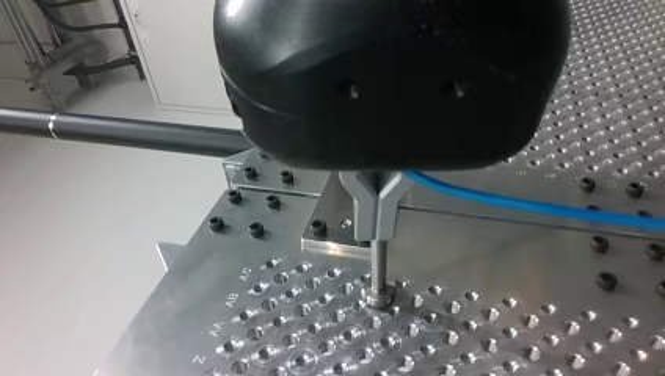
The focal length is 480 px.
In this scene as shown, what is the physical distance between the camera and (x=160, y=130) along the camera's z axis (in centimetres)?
48.6

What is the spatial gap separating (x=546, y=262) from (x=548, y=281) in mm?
15

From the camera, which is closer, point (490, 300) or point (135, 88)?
point (490, 300)

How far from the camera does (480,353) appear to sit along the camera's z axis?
0.24 meters

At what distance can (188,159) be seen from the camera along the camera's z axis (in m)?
1.62

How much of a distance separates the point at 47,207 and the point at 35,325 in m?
0.46

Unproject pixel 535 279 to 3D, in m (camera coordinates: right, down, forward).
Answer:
(0.115, 0.047, 0.276)

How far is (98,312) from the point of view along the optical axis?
1.16 metres

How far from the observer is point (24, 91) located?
202.2cm

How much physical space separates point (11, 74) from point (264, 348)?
2.34 meters

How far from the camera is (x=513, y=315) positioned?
0.26 meters

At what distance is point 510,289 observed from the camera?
0.27 meters

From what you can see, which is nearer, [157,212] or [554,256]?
[554,256]

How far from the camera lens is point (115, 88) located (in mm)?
2037

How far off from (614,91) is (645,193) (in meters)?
0.15

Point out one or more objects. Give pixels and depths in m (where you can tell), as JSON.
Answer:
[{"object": "blue cable", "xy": [534, 207]}, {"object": "thin post", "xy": [380, 271], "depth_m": 0.255}, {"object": "perforated tabletop", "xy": [486, 329], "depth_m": 0.252}]

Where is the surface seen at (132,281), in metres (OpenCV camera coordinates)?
(-0.523, 0.213, 1.228)

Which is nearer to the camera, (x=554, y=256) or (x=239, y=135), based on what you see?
(x=554, y=256)
